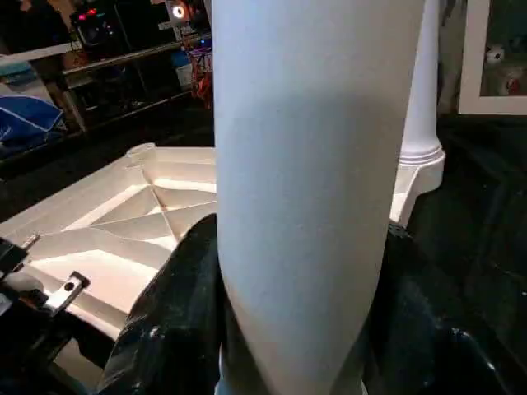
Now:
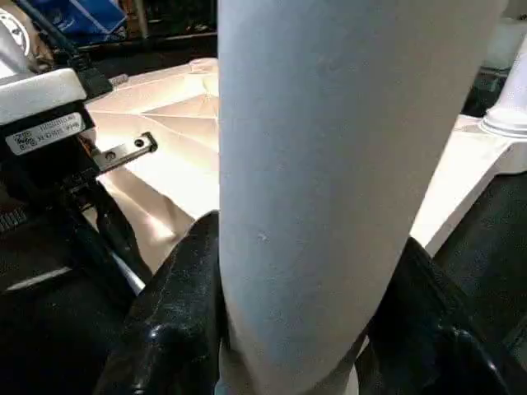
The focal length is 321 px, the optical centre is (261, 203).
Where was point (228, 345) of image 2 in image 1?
on the gripper
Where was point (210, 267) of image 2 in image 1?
on the gripper
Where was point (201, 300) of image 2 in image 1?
on the gripper
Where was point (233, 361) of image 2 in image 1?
on the gripper
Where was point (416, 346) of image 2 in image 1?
on the gripper
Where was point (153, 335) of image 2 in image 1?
on the gripper
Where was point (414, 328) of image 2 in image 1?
on the gripper
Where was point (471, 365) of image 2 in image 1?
on the gripper
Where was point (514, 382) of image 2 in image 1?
on the gripper
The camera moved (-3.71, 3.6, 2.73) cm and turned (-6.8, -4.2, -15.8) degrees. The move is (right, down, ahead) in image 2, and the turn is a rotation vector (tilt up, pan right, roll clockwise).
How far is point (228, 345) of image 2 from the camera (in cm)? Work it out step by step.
In image 1: it moves with the camera, so can't triangulate
Depth by eye ~ 7.7 cm
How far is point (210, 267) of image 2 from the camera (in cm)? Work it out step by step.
In image 1: it moves with the camera, so can't triangulate
Depth by eye ~ 6.9 cm
